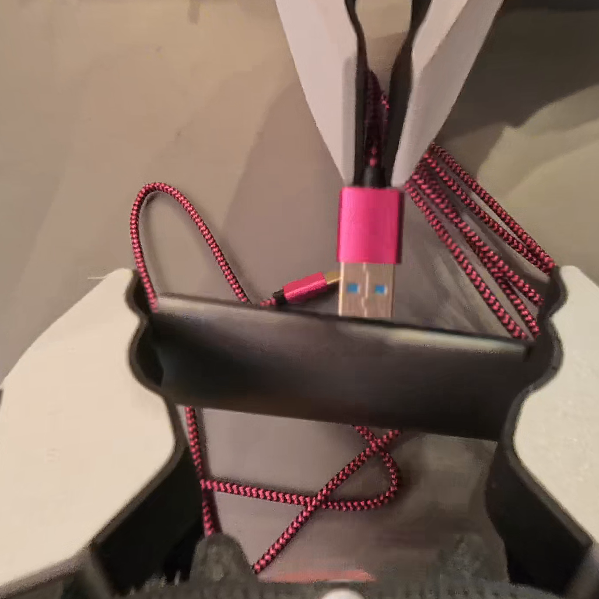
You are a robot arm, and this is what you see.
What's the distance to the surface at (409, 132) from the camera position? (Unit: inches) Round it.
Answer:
4 inches
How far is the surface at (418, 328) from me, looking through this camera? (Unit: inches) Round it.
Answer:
5 inches
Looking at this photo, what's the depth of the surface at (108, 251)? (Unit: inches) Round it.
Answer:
9 inches
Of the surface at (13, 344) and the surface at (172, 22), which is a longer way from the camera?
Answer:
The surface at (172, 22)
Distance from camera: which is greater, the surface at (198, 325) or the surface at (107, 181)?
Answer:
The surface at (107, 181)
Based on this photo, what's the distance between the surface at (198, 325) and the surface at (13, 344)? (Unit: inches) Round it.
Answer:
5 inches
